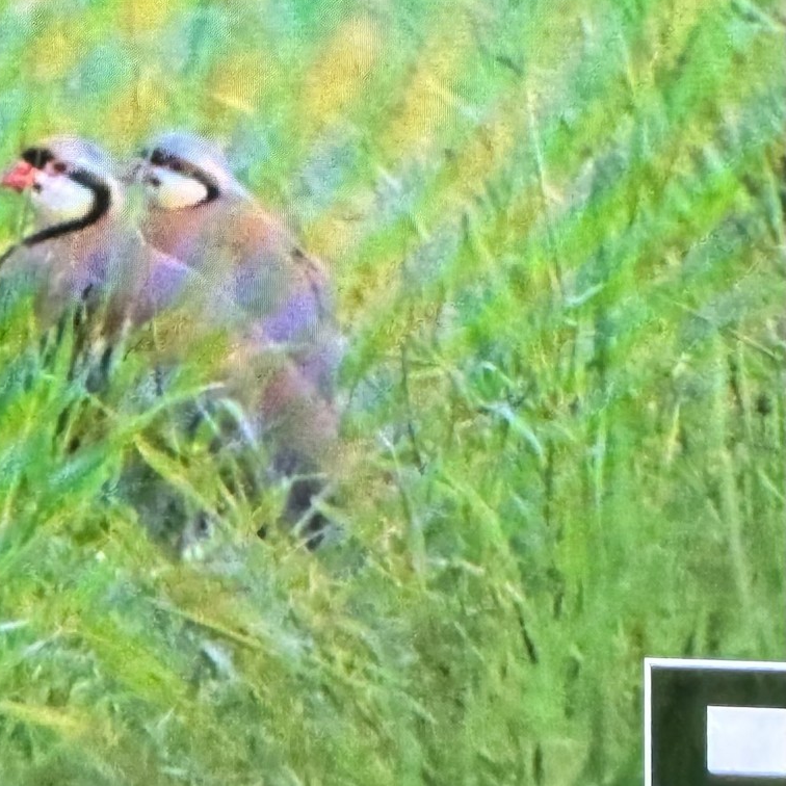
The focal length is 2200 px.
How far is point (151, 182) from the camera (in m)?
1.214
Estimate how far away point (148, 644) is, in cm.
117.7
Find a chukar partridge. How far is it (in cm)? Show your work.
Position in the image: (239, 250)
Edges: (150, 145), (337, 367)
Span in pixels = sqrt((337 - 150)^2 + (367 - 145)^2) = 290 px
Physical span: about 16.0 cm
Distance from the camera = focal length * physical span / span in pixels = 2200 * 16.0 / 290 = 121.4 cm
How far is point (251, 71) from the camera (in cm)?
123.2
